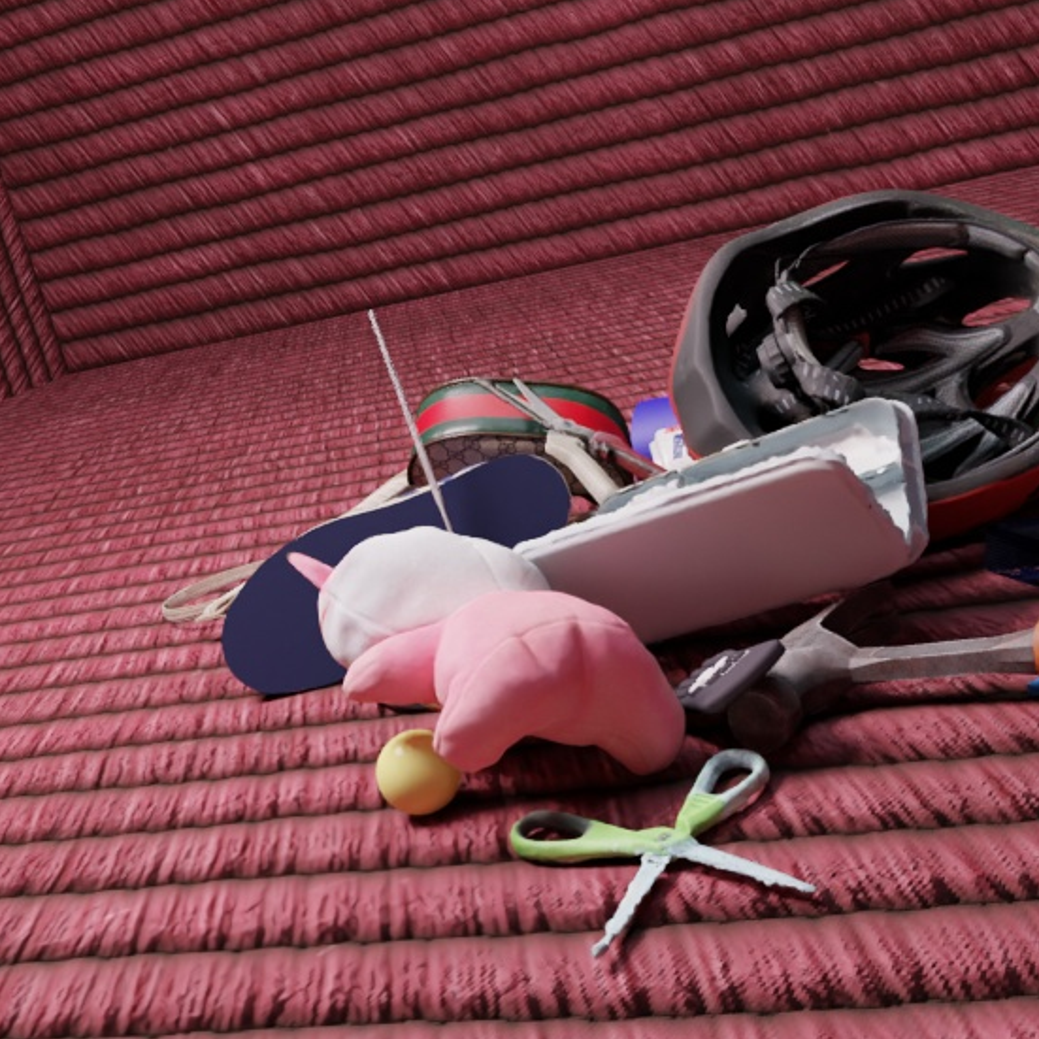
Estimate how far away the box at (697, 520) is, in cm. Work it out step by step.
Edge pixels: (514, 552), (911, 411)
Physical size parallel to the image plane: about 21.4 cm
Apparent size = sqrt((911 - 514)^2 + (552 - 411)^2) = 421 px
Focal length: about 1730 px
Distance from the camera = focal length * physical size / apparent size = 1730 * 21.4 / 421 = 87.9 cm
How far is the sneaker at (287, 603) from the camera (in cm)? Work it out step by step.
Edge pixels: (231, 672), (539, 458)
Physical size parallel to the image plane: about 24.0 cm
Apparent size = sqrt((539 - 231)^2 + (672 - 458)^2) = 375 px
Distance from the camera = focal length * physical size / apparent size = 1730 * 24.0 / 375 = 110.7 cm
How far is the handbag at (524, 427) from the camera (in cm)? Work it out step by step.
Edge pixels: (411, 422), (663, 470)
Physical size parallel to the image plane: about 17.8 cm
Apparent size = sqrt((663 - 411)^2 + (470 - 422)^2) = 257 px
Distance from the camera = focal length * physical size / apparent size = 1730 * 17.8 / 257 = 119.8 cm
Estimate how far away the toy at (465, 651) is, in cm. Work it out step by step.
Edge pixels: (304, 556), (653, 772)
Physical size parallel to the image plane: about 19.8 cm
Apparent size = sqrt((653 - 304)^2 + (772 - 556)^2) = 410 px
Distance from the camera = focal length * physical size / apparent size = 1730 * 19.8 / 410 = 83.5 cm
